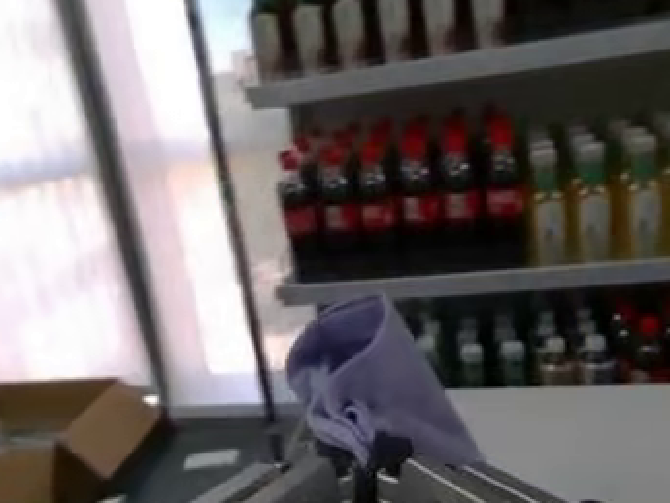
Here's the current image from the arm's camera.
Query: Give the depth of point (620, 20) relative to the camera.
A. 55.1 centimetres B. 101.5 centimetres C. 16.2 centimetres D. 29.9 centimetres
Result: B
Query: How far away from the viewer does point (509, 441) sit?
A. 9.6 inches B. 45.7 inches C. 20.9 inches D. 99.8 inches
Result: C
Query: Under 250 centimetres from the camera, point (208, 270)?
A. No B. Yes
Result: B
